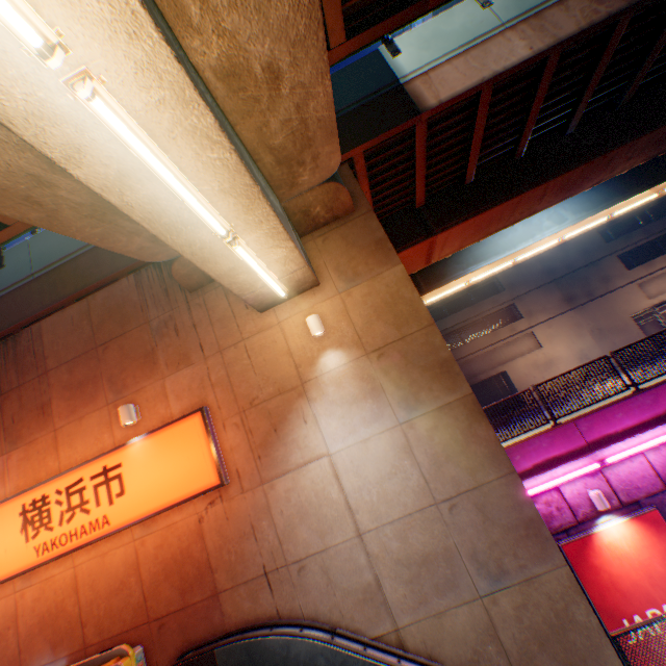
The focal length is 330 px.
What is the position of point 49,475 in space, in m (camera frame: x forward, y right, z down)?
(7.71, -6.56, 3.29)

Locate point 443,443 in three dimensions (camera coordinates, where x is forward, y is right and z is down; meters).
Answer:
(6.20, 2.06, 2.06)

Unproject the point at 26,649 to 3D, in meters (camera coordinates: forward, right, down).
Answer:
(6.84, -6.29, 6.51)

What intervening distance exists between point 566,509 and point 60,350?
1399 cm

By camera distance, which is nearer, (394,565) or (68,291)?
(394,565)

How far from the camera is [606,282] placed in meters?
29.4

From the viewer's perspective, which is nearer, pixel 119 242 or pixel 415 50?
pixel 119 242

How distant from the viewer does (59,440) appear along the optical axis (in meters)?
7.87

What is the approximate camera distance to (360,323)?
7078mm

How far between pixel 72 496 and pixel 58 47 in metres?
8.31

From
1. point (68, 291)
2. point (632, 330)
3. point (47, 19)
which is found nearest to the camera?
point (47, 19)

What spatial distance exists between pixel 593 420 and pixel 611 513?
7.82ft

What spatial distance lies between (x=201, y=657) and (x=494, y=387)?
30697mm

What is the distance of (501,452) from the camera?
5.98 metres

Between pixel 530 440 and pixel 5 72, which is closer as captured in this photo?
pixel 5 72

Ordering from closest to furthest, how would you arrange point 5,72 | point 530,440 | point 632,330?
point 5,72
point 530,440
point 632,330

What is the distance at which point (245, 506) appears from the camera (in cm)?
665

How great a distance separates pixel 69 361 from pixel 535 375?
3175cm

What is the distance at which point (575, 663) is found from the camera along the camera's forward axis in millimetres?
5094

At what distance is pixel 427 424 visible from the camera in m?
6.34

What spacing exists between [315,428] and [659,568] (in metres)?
9.47

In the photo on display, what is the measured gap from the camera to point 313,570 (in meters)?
6.12

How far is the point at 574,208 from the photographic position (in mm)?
15633
